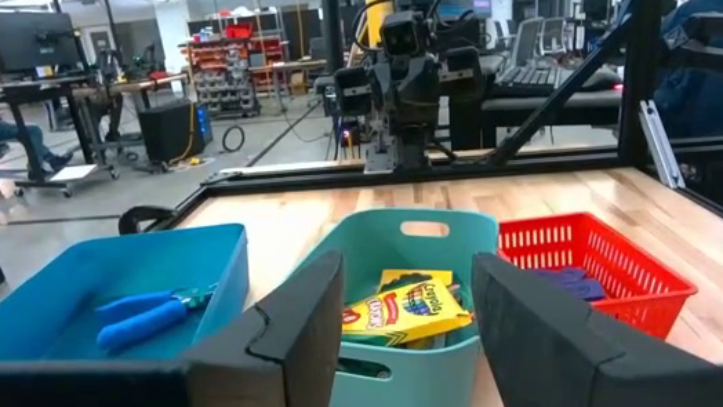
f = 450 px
Q1. point (7, 93) or point (534, 380) nearer to camera
A1. Point (534, 380), it seems.

Q2. Give me the depth of point (271, 65).
A2. Approximately 3.81 m.

Q3. which is deeper point (31, 222) or point (491, 322)
A3. That's point (31, 222).

Q4. point (82, 258) or point (220, 4) nearer to camera
A4. Going with point (82, 258).

Q5. What's the straight distance from point (271, 65) over to point (82, 258)?
A5. Around 3.62 m.

